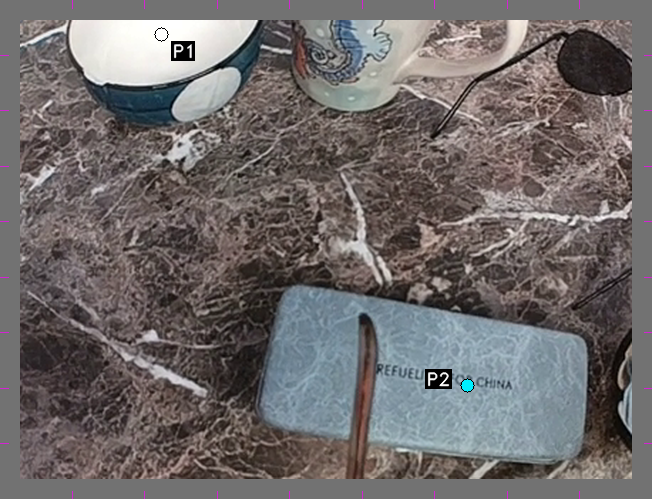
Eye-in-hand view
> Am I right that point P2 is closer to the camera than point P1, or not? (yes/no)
yes
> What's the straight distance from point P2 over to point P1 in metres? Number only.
0.263
